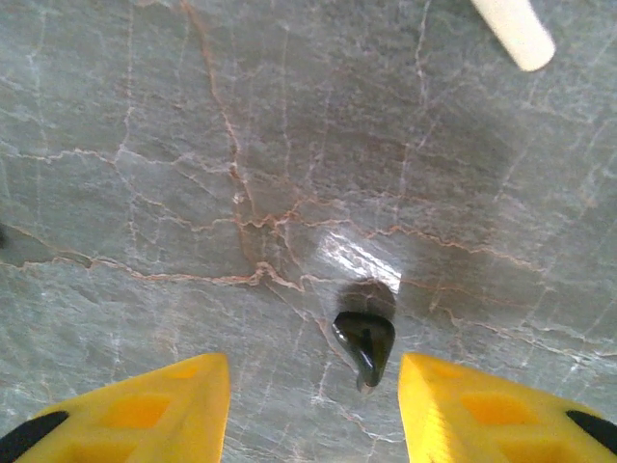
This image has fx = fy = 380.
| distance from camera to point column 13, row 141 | 9.6 cm |
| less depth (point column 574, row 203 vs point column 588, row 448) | Point column 588, row 448 |
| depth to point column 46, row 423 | 6.0 cm |
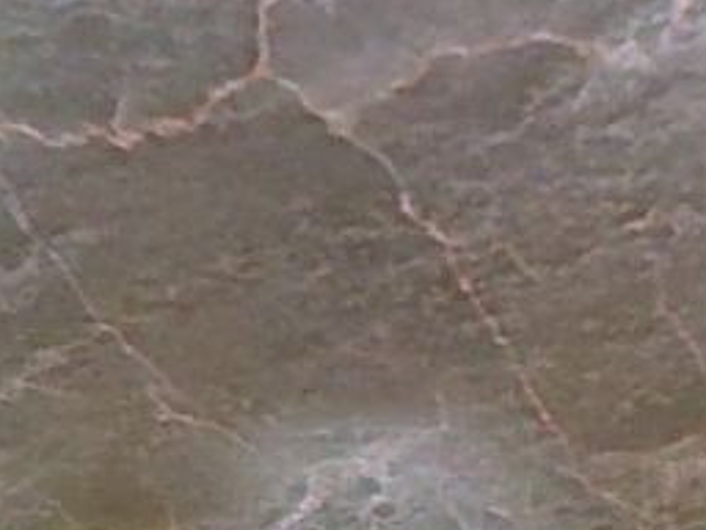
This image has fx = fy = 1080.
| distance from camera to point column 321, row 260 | 7.1 cm |
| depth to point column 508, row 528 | 8.2 cm |
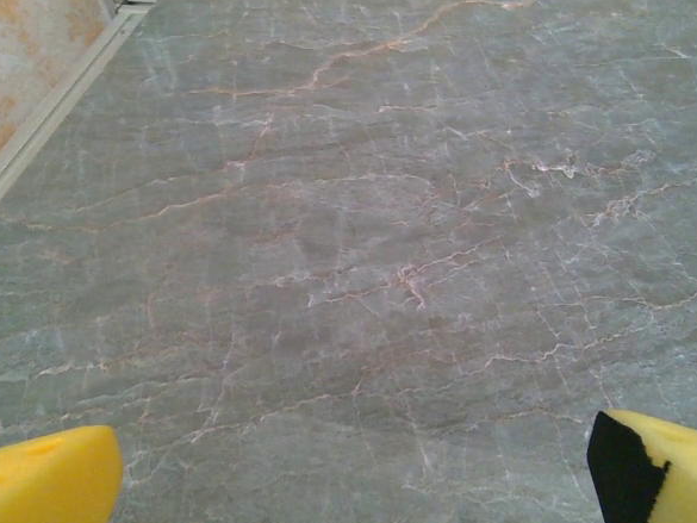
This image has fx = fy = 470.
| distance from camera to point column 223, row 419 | 18.0 cm |
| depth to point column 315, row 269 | 21.7 cm |
